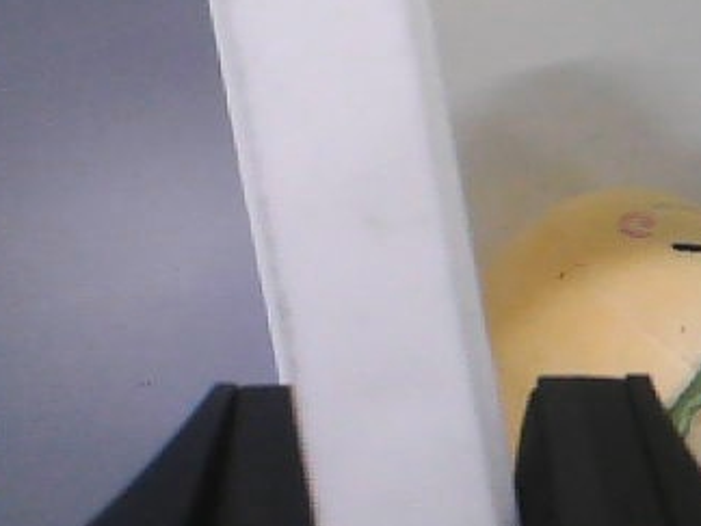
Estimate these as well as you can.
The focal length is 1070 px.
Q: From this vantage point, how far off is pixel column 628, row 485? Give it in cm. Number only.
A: 8.7
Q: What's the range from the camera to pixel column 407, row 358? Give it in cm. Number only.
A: 8.0
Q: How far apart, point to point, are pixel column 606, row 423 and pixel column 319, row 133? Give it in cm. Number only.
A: 3.7
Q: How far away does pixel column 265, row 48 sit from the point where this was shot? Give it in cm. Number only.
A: 7.9
